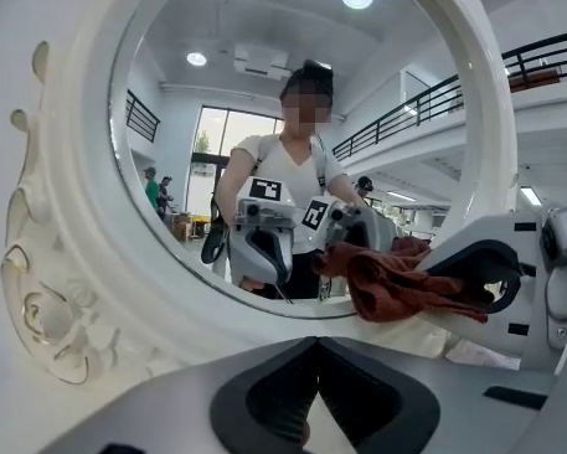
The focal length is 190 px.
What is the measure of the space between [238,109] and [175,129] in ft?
6.734

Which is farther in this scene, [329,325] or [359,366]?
[329,325]

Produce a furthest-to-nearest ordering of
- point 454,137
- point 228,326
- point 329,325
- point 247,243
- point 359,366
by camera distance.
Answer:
point 454,137
point 247,243
point 329,325
point 228,326
point 359,366

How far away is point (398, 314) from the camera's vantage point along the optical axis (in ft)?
0.323

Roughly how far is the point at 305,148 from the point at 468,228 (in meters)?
0.660

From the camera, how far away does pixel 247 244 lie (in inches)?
9.86

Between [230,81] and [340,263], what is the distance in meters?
6.746

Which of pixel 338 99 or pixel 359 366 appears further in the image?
pixel 338 99

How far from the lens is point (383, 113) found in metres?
3.945

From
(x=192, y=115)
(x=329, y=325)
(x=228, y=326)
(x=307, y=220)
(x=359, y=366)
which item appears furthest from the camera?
(x=192, y=115)

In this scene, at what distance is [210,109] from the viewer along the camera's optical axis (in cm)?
552.9

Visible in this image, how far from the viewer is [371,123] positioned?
435.2 centimetres

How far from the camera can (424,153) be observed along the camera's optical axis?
8.030 ft

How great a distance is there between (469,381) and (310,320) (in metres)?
0.142

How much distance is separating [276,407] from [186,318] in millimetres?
90

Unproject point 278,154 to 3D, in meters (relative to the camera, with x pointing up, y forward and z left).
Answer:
(0.266, 0.675, 0.022)

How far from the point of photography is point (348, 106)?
17.368ft

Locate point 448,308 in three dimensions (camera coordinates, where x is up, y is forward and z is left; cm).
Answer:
(-5.5, 9.2, -11.3)

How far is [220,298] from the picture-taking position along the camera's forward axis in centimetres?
14.3

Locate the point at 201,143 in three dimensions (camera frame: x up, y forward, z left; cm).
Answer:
(267.0, 569.9, 264.0)

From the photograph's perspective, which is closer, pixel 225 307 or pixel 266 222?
pixel 225 307

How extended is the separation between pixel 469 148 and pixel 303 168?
538 millimetres

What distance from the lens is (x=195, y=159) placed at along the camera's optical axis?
576.4 centimetres
